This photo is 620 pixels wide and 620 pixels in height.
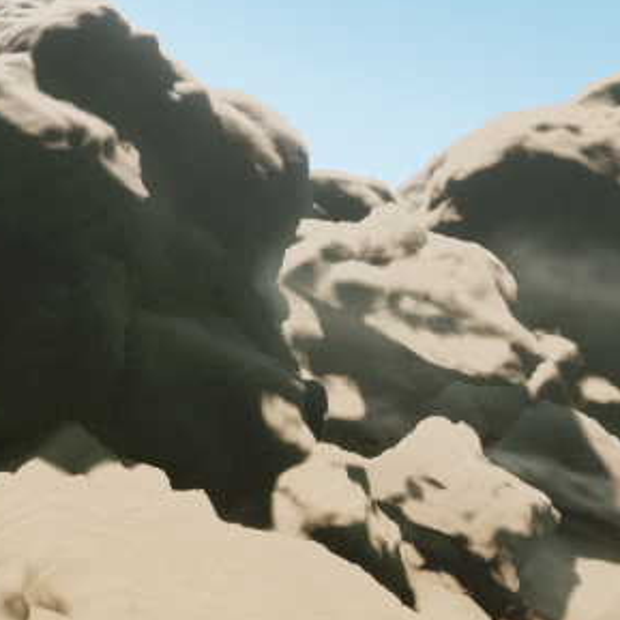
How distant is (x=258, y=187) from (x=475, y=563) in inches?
1443

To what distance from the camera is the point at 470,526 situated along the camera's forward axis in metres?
60.3

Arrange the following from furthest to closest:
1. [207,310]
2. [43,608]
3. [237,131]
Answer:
1. [237,131]
2. [207,310]
3. [43,608]

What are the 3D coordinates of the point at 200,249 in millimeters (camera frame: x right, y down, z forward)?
(-9133, -5391, 57044)

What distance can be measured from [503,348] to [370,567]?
128 ft

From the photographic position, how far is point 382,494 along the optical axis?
63679 millimetres

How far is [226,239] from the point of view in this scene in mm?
61648

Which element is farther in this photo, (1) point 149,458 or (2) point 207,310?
(2) point 207,310

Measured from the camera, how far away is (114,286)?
45957mm

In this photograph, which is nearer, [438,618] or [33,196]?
[33,196]

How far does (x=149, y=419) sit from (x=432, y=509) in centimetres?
2842

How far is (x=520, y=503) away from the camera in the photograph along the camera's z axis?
63824mm

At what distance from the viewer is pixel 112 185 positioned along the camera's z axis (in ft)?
152

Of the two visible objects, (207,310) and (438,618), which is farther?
(207,310)

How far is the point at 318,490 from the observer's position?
150 ft

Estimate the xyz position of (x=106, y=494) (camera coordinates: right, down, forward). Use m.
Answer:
(-9.51, 8.20, 33.89)

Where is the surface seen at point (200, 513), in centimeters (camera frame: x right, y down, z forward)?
(-539, 960, 3592)

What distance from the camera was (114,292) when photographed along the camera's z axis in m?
45.8

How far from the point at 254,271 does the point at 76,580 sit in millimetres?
43178

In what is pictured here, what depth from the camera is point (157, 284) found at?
5458 cm

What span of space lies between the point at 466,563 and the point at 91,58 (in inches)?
2022

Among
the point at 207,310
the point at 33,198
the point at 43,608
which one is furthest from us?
the point at 207,310

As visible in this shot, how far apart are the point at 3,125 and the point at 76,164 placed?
504 cm
